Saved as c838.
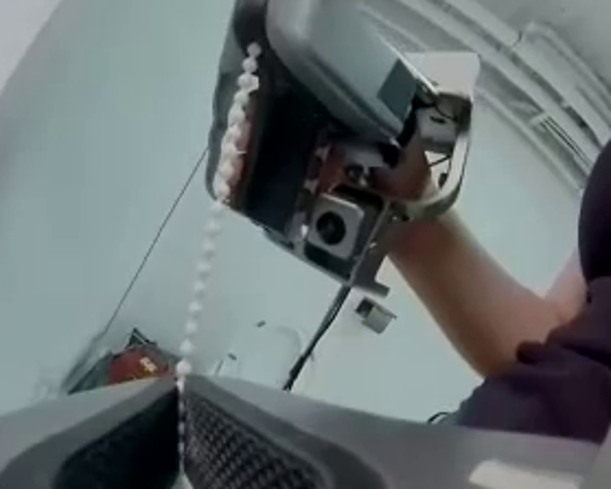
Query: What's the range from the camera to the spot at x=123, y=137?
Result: approx. 13.4 inches
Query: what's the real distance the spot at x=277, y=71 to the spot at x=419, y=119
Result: approx. 4.1 inches
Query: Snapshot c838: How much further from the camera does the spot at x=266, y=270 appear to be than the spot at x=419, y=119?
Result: approx. 55.1 inches
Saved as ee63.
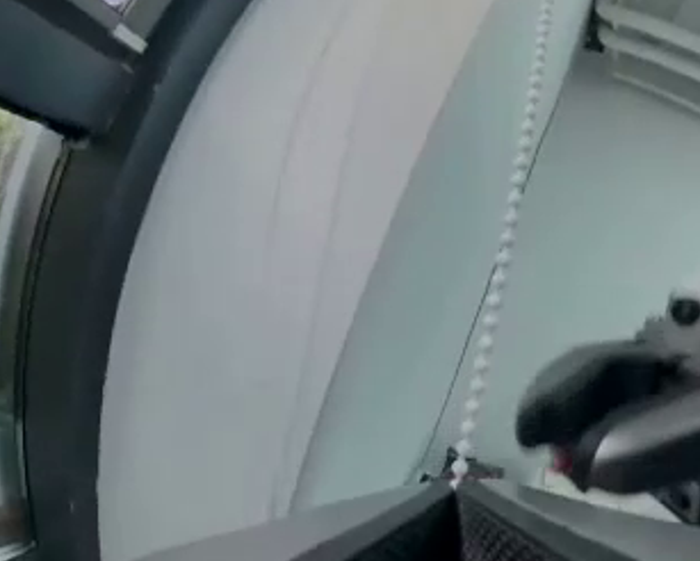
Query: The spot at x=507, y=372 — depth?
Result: approx. 58.9 inches
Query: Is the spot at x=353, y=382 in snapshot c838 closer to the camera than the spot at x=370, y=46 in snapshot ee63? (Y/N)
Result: N
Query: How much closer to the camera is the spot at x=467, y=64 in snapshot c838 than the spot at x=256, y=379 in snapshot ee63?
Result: 2.5 inches
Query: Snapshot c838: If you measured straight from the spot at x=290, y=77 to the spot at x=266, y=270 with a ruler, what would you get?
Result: approx. 58.9 inches
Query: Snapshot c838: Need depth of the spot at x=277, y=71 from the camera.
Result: approx. 4.1 inches
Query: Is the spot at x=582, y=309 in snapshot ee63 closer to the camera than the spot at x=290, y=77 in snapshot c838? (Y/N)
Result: N
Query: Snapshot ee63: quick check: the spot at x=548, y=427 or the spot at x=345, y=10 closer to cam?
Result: the spot at x=548, y=427
